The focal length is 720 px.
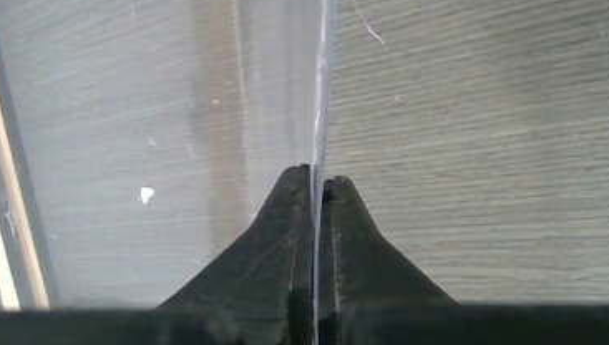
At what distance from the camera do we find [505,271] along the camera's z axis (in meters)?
0.24

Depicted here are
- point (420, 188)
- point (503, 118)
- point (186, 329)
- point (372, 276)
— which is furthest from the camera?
point (420, 188)

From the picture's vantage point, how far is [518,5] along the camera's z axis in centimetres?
20.1

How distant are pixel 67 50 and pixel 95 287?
12.4cm

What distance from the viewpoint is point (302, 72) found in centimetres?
24.9

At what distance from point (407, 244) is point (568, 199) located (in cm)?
6.1

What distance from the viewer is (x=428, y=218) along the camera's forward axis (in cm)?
24.6

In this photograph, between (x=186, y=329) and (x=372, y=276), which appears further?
(x=372, y=276)

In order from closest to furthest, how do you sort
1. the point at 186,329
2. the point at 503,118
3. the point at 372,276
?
the point at 186,329, the point at 372,276, the point at 503,118

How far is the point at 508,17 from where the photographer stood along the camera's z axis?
204 mm

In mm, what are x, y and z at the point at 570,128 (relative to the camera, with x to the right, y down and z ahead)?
(78, -13, 207)

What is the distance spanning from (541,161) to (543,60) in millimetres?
32

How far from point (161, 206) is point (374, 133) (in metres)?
0.12

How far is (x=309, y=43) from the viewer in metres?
0.24

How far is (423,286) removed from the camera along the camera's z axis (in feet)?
0.30

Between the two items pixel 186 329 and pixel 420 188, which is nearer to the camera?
pixel 186 329

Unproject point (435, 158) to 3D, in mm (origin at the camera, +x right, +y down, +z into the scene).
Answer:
(44, -5, 236)

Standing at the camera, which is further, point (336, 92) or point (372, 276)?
point (336, 92)

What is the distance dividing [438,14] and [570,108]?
48mm

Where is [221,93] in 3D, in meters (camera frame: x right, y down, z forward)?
(-0.032, -0.031, 0.278)

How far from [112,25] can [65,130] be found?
0.220 feet

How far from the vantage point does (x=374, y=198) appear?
25.6 cm

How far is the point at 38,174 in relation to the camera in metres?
0.36
